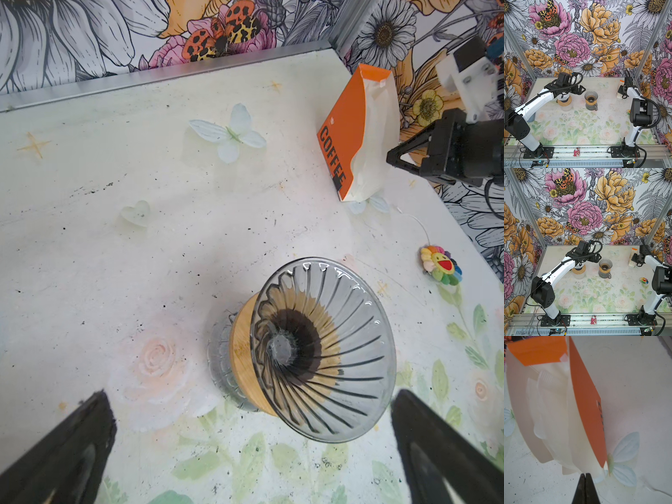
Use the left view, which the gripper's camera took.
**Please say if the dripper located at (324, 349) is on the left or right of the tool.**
Right

